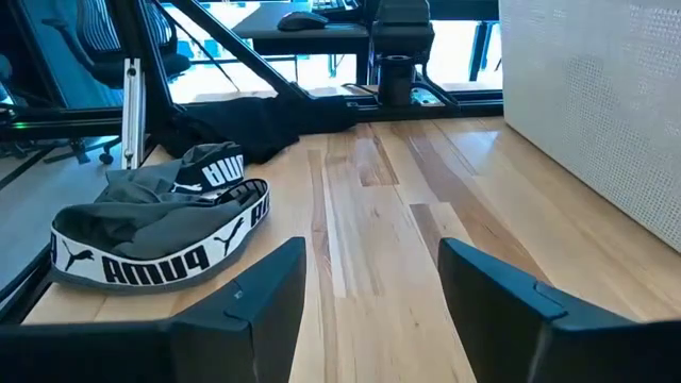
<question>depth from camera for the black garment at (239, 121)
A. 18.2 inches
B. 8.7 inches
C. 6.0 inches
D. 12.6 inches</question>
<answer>A. 18.2 inches</answer>
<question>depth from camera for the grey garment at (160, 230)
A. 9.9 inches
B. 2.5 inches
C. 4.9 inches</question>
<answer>A. 9.9 inches</answer>
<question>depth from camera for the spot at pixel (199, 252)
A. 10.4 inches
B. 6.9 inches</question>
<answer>A. 10.4 inches</answer>
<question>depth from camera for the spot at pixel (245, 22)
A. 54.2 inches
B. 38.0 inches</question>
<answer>B. 38.0 inches</answer>
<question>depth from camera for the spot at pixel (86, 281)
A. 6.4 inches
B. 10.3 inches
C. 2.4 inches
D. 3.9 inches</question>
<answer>B. 10.3 inches</answer>
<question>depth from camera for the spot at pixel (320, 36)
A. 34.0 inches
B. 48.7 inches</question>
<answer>A. 34.0 inches</answer>
